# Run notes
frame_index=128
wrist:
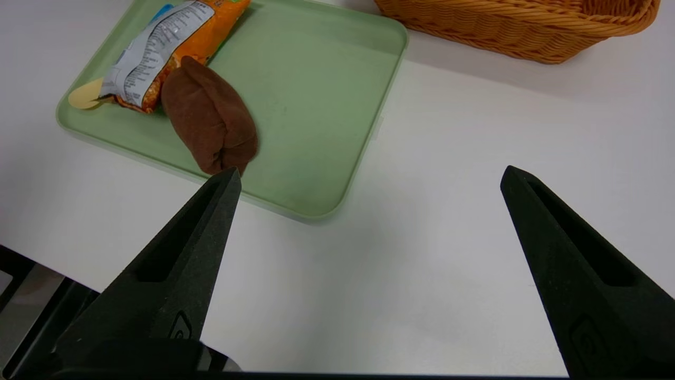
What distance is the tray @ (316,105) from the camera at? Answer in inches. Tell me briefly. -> The camera depth at the tray @ (316,105) is 15.4 inches.
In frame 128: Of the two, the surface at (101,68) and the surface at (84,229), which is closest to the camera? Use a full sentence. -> Of the surface at (84,229) and the surface at (101,68), the one nearer the lens is the surface at (84,229).
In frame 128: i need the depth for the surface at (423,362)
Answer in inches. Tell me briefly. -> The surface at (423,362) is at a depth of 11.7 inches.
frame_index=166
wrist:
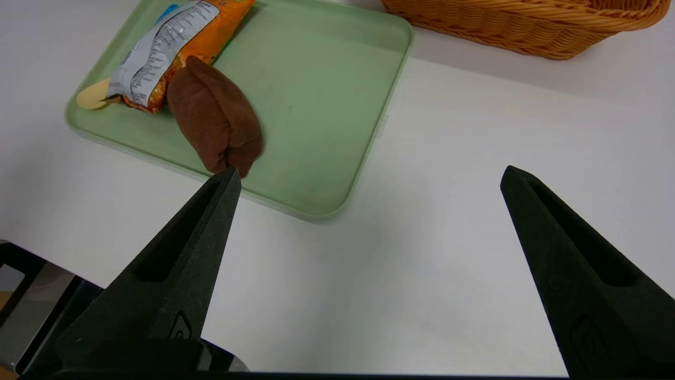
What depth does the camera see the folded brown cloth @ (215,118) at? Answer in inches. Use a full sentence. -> From where the picture was taken, the folded brown cloth @ (215,118) is about 12.6 inches away.
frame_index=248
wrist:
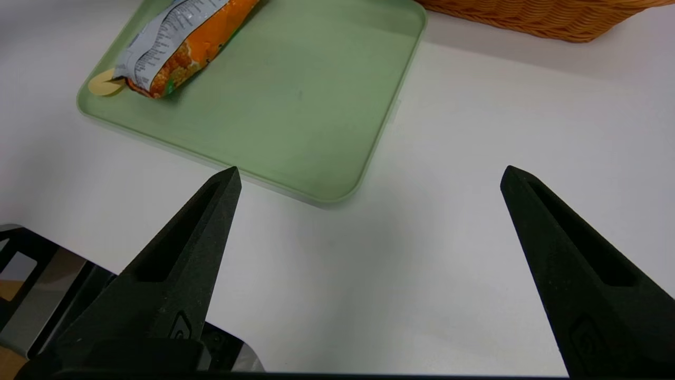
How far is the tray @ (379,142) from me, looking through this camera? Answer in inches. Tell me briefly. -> The depth of the tray @ (379,142) is 14.0 inches.
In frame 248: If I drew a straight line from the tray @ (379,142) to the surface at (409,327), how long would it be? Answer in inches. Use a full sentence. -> The direct distance between the tray @ (379,142) and the surface at (409,327) works out to 7.1 inches.
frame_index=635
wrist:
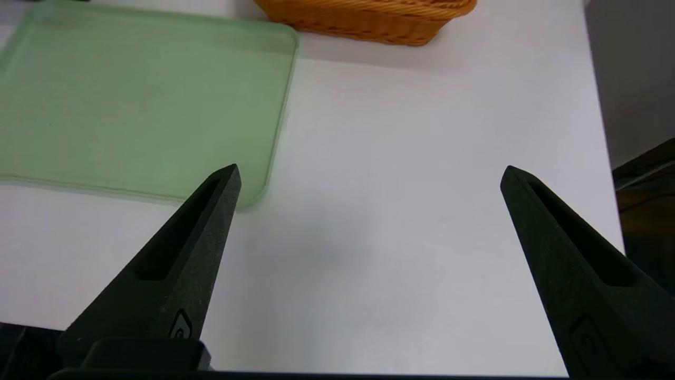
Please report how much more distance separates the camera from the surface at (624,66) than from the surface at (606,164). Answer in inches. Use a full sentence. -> The range offset of the surface at (624,66) beyond the surface at (606,164) is 11.7 inches.
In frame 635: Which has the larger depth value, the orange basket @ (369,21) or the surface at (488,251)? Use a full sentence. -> Of the orange basket @ (369,21) and the surface at (488,251), the one farther from the camera is the orange basket @ (369,21).
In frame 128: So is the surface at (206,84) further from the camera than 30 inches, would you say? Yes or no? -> No
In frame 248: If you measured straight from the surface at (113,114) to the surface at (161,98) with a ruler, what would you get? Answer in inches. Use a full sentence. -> The vector from the surface at (113,114) to the surface at (161,98) has a length of 2.5 inches.
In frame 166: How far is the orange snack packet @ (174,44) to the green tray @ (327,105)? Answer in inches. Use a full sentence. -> The vector from the orange snack packet @ (174,44) to the green tray @ (327,105) has a length of 7.2 inches.
